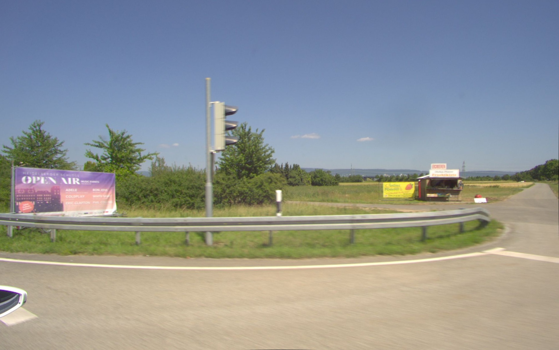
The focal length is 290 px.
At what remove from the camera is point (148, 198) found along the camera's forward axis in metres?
19.1

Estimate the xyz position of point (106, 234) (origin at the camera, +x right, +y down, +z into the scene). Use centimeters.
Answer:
(-507, 153, 836)

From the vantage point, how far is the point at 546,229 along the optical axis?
936 cm

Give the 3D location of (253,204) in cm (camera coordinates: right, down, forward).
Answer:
(-187, 163, 2018)

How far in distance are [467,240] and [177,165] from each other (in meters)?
19.1

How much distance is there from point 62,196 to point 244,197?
11.0 metres

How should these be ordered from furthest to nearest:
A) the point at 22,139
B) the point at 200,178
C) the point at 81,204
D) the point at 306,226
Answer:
the point at 22,139, the point at 200,178, the point at 81,204, the point at 306,226

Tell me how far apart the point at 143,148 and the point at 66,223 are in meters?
15.9

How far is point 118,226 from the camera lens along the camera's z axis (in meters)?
6.66

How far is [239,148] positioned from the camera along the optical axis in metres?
22.6

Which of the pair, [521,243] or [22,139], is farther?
[22,139]

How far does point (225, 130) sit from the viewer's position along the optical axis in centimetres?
700

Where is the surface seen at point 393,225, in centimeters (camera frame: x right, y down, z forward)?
(257, 97, 644)

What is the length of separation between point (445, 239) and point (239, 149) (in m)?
15.7

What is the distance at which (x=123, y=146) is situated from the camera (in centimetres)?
2149

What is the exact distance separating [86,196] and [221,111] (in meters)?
7.92

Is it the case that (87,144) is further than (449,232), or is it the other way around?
(87,144)

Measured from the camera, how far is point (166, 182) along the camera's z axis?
19823 millimetres

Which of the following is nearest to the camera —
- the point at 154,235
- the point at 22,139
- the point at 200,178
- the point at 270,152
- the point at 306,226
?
the point at 306,226

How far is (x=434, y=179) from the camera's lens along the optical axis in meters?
26.6

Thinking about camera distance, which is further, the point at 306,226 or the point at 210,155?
the point at 210,155

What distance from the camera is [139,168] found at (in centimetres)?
2085

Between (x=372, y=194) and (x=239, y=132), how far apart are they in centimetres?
2199
